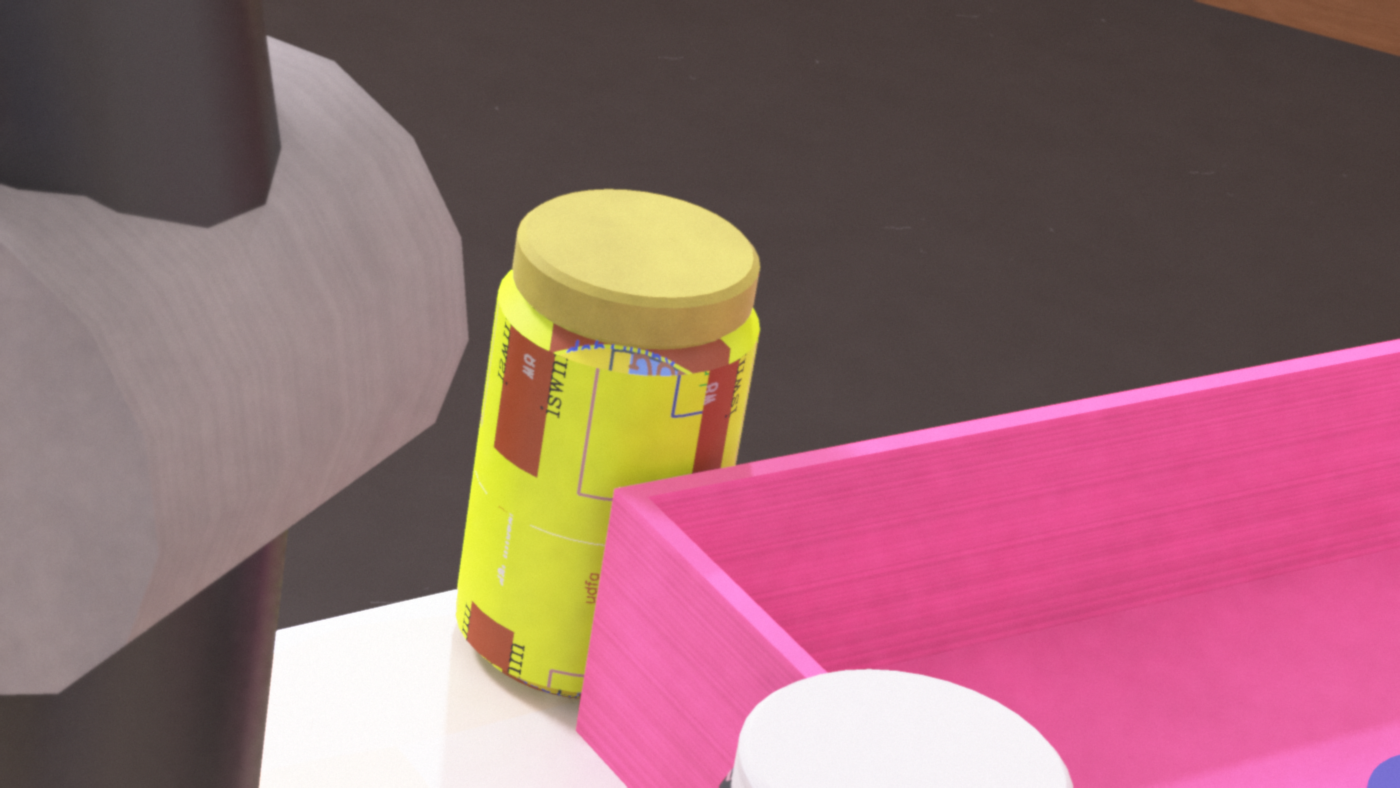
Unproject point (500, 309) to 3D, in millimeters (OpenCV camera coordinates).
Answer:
(-51, -22, 941)

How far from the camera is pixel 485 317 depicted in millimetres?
2760

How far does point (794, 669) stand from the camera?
0.867 m

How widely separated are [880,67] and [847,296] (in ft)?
1.507

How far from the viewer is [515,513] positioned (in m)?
0.950

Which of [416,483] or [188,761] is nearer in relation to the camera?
[188,761]

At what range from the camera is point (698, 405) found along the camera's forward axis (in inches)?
36.69

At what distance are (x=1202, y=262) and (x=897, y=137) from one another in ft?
0.980

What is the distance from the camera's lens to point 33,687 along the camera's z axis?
685mm

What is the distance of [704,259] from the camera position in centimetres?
93.7

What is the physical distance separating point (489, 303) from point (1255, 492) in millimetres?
1757

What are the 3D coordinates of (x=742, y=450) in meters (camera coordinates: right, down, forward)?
(0.031, 0.041, 2.643)

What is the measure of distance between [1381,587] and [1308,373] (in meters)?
0.081

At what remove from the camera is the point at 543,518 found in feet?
3.101

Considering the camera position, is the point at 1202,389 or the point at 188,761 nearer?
the point at 188,761

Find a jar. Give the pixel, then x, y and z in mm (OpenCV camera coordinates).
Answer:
(596, 408), at (-26, 4, 926)

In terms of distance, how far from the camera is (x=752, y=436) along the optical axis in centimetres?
266.3

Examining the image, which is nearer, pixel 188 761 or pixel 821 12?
pixel 188 761
